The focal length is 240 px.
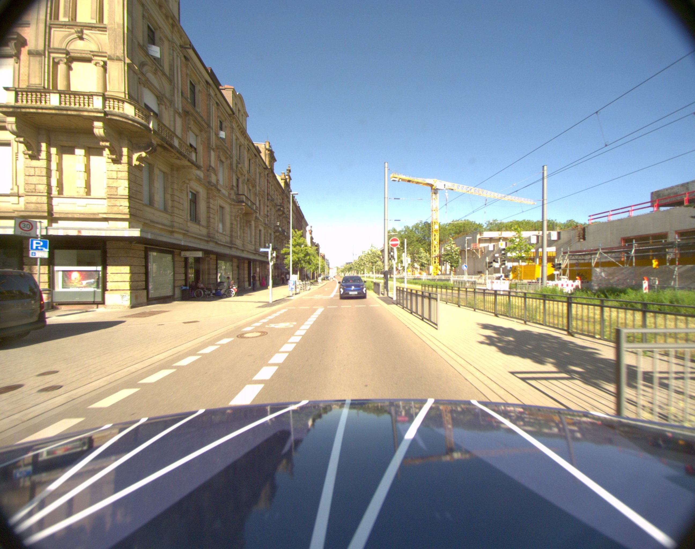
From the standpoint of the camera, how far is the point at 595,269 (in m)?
22.8

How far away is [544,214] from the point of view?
720 inches

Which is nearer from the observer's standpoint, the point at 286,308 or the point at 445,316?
the point at 445,316

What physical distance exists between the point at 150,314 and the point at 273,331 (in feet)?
23.8

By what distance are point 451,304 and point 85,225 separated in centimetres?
1873

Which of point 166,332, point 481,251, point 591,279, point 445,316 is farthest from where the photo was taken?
point 481,251

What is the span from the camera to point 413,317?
9.20m

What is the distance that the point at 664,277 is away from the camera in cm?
2007

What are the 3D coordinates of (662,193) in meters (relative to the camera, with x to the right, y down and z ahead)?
(52.33, -13.95, 40.74)

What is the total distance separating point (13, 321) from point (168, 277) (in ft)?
29.1

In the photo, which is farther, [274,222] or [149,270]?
[274,222]

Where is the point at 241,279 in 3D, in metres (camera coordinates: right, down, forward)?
(-11.15, 0.28, 25.44)

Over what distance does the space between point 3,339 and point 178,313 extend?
18.9ft

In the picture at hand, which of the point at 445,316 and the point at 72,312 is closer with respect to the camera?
the point at 445,316

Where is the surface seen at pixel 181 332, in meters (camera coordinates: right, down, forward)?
(-5.27, 1.75, 7.69)

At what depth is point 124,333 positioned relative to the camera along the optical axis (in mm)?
7631

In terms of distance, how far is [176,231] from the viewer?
14.3 m

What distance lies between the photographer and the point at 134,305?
11.4 metres

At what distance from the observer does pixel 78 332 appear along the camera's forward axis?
304 inches

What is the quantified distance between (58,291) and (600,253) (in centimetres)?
3863

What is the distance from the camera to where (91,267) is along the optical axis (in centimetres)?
1323

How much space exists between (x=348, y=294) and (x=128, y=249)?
11.2m

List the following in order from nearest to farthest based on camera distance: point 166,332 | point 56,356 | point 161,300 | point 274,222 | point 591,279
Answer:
point 56,356 → point 166,332 → point 161,300 → point 591,279 → point 274,222
